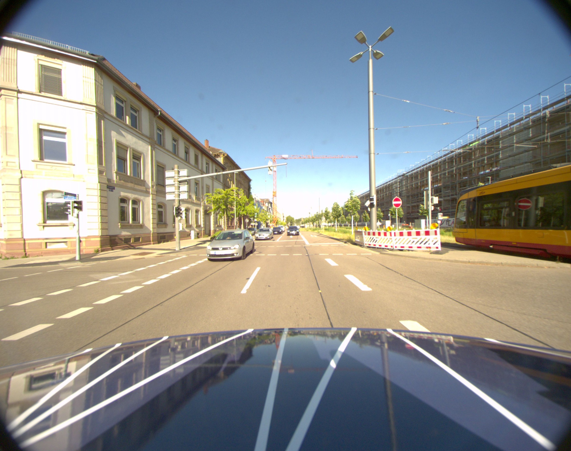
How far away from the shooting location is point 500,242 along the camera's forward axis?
8.69m

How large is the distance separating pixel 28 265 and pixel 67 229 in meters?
2.71

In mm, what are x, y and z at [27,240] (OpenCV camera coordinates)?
(-14662, 707, 11353)

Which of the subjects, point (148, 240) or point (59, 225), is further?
point (148, 240)

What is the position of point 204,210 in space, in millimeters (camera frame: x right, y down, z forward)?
(-11480, -2394, 27978)

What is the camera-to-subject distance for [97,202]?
1268 cm

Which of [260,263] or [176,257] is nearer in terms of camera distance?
[260,263]

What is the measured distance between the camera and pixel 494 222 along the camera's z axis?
9071mm

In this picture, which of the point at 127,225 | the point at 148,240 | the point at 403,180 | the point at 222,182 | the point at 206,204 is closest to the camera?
the point at 127,225

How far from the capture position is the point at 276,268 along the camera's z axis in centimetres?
798

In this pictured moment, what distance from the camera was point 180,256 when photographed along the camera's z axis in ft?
40.6

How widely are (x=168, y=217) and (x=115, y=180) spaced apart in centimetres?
663

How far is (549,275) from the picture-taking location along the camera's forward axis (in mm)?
5768

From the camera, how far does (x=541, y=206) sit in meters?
7.18

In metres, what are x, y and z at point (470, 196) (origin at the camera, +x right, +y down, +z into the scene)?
(9.43, -1.62, 10.31)

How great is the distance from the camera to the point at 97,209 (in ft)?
41.6

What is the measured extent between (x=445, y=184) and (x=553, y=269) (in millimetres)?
63285

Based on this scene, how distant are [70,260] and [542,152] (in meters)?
64.9

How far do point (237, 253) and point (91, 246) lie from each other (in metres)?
10.5

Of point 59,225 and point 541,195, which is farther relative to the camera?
point 59,225

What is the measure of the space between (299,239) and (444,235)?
13.0m

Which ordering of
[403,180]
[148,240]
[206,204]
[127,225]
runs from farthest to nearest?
[403,180], [206,204], [148,240], [127,225]

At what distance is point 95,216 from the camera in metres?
12.6
